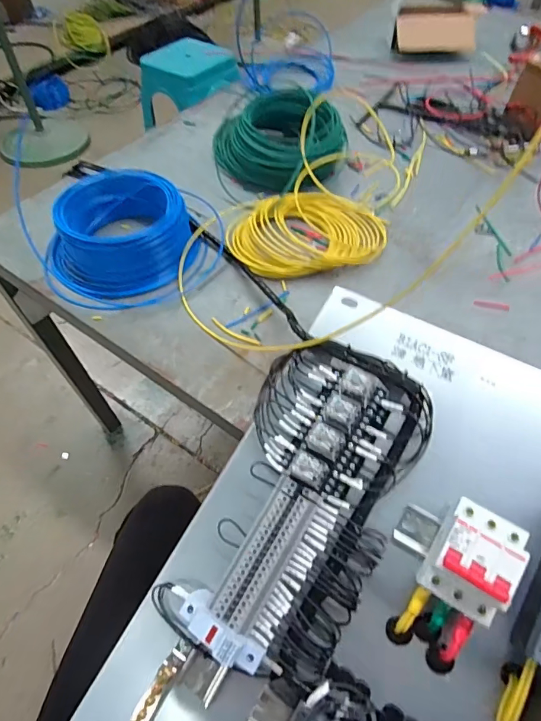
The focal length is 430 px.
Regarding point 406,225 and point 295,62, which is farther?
point 295,62

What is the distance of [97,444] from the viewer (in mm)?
1133

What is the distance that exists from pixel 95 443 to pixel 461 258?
965mm

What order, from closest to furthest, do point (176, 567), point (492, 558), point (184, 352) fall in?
point (492, 558) → point (176, 567) → point (184, 352)

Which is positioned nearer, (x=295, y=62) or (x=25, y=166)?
(x=295, y=62)

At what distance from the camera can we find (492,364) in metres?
0.435

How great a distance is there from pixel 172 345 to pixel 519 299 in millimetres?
464

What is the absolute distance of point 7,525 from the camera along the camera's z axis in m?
1.000

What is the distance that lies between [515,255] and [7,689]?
1.181 m

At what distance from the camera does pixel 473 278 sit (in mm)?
599

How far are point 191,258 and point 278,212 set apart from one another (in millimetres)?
143

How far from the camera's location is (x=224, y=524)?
0.410 meters

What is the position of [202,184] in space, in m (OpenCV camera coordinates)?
(-0.115, -0.298, 0.733)

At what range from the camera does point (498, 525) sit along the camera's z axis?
346 mm

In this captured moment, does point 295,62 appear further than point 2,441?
No

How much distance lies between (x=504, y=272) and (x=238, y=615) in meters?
0.544

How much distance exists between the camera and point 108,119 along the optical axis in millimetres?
2160

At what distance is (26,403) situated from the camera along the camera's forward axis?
3.907 ft

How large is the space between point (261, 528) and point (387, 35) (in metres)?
1.257

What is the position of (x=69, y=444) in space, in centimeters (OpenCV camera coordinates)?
(-52.5, 21.9, 113.2)

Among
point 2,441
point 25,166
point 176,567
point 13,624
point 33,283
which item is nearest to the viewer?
point 176,567

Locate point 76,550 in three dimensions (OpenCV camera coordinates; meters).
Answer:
(-0.438, 0.430, 0.979)

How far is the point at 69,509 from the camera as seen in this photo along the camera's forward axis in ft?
3.385
